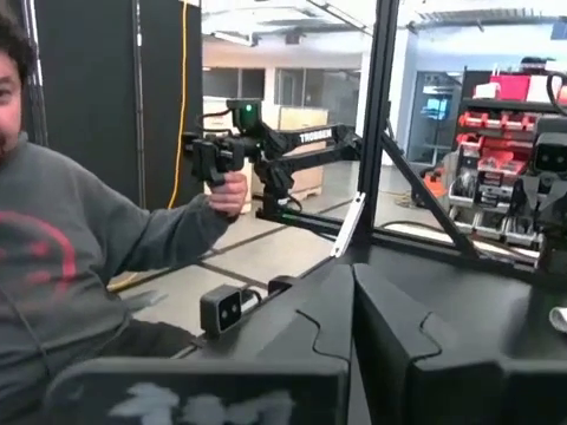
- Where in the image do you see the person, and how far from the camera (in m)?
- (15, 260), 0.6 metres
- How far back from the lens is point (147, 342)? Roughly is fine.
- 0.8 metres.
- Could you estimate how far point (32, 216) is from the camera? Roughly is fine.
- 0.6 metres.
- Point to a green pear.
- Not found.
